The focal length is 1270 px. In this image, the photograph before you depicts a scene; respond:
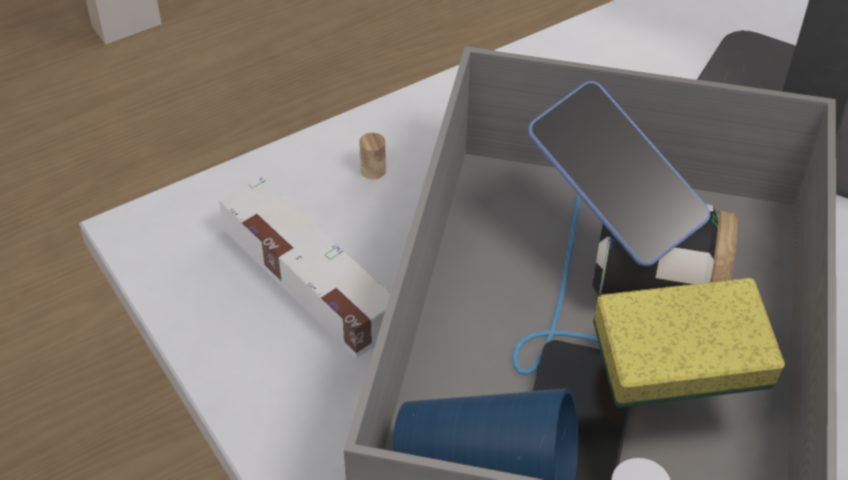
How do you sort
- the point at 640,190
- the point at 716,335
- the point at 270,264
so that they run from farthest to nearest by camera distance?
1. the point at 270,264
2. the point at 640,190
3. the point at 716,335

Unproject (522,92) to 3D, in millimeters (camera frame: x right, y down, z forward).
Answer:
(83, -124, 1067)

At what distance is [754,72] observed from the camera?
1200 mm

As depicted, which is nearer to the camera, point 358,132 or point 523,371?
point 523,371

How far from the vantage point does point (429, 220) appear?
967 millimetres

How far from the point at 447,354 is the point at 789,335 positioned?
0.270 m

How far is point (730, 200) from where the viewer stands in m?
1.098

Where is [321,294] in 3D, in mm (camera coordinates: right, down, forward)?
(-79, 42, 981)

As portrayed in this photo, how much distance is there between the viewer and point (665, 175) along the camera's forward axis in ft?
3.172

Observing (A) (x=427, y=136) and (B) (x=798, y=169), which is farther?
(A) (x=427, y=136)

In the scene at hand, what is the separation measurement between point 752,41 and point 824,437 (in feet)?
1.747

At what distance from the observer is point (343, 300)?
97.7 cm

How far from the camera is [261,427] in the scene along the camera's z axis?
0.942 m

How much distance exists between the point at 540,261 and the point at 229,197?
0.859 feet

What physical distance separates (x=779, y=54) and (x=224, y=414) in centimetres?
63.8

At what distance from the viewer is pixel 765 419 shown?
0.947m

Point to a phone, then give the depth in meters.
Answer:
[619, 173], 0.967 meters

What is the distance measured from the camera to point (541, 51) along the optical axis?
48.56 inches

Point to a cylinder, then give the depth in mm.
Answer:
[372, 155], 1093 mm
